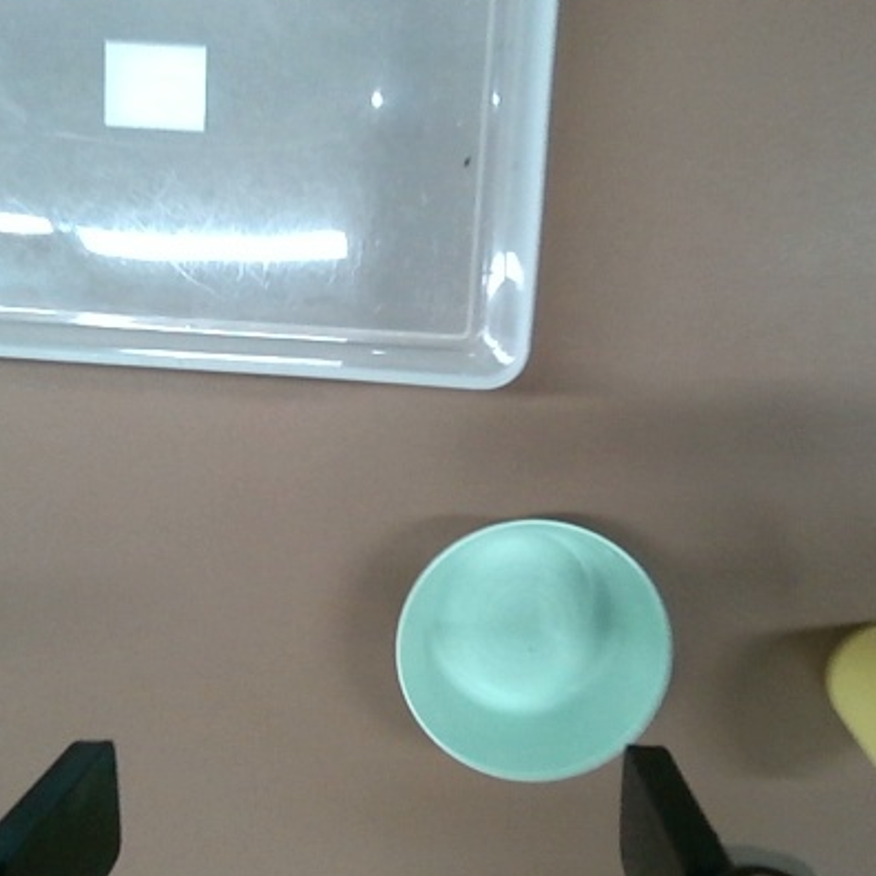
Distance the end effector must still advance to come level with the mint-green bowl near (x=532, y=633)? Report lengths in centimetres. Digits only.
25.4
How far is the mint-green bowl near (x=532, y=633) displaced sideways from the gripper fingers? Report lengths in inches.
right: 2.5
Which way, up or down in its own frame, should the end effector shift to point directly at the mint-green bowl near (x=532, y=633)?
down
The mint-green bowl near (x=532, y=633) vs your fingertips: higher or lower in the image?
higher
